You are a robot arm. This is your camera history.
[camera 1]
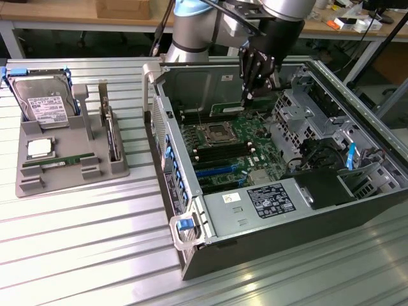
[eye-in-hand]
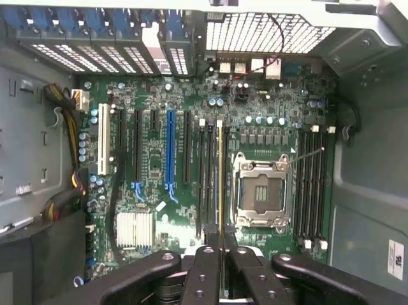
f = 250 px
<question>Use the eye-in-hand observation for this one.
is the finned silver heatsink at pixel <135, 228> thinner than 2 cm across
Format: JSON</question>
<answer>{"estimate": false}</answer>
